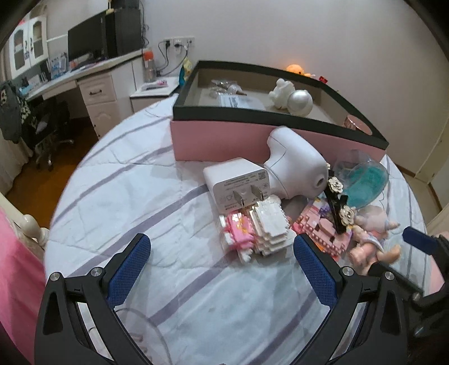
If you cut the photo in half but wanted to keep the silver ball, which half would you throw away, right or left?
left
Which thirds line could the silver ball reach without crossing the centre of the frame: left or right?
right
Pulled directly away from the camera, would the silver ball lead the way ahead of the white charger?
yes
If y counts upward from the bottom of the image, does max(y of the silver ball, y of the white charger) equal the y of the silver ball?
yes
